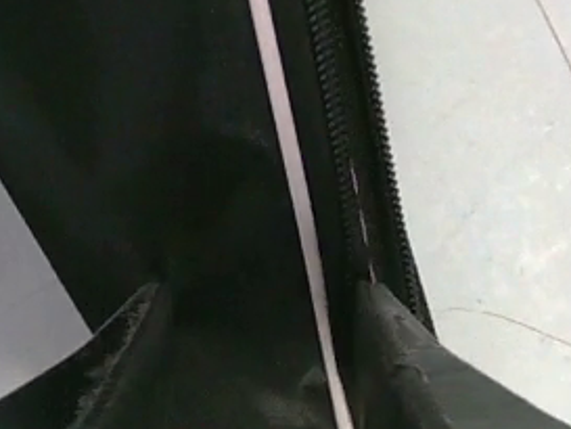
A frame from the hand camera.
Prompt: How far back from the lens is the surface at 521,82?
(A) 0.32 metres (B) 0.17 metres
Response: B

Prompt: Quick one: depth of the surface at 21,187?
(A) 0.15 metres (B) 0.08 metres
Response: A

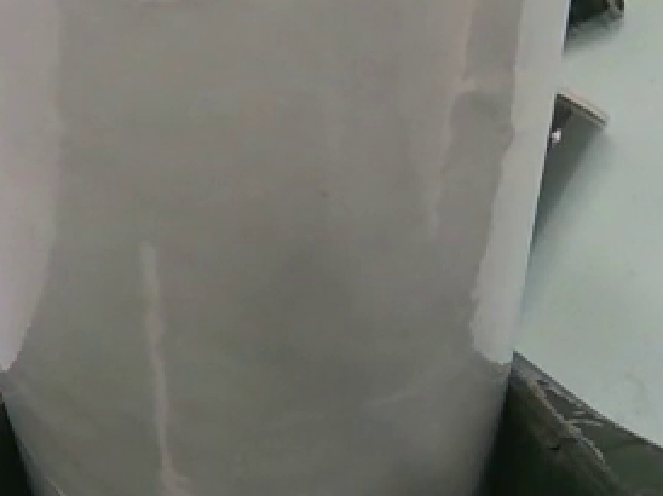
Prompt: How far back from the lens is the surface at 122,468?
(A) 0.06 metres (B) 0.10 metres
Response: B

Prompt: Quick one: depth of the surface at 390,218?
(A) 0.05 metres (B) 0.09 metres
Response: B

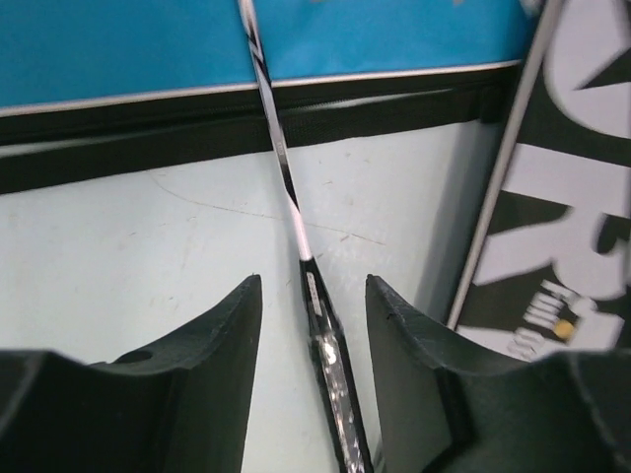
Prompt: How far back from the lens is the surface at 198,419?
(A) 0.10 metres (B) 0.05 metres (C) 0.07 metres (D) 0.15 metres
Response: C

Prompt: Quick one: depth of the surface at 94,361?
(A) 0.12 metres (B) 0.24 metres (C) 0.03 metres (D) 0.06 metres
Response: B

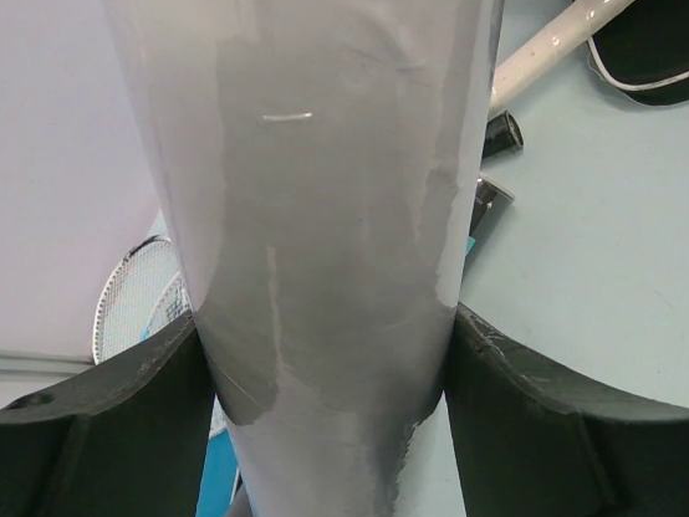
Prompt: How far back from the lens is the surface at 1,100?
(A) 0.12 metres (B) 0.06 metres (C) 0.26 metres (D) 0.54 metres
Response: D

Prompt: Quick one: depth of the surface at 627,264?
(A) 0.18 metres (B) 0.30 metres (C) 0.10 metres
Response: B

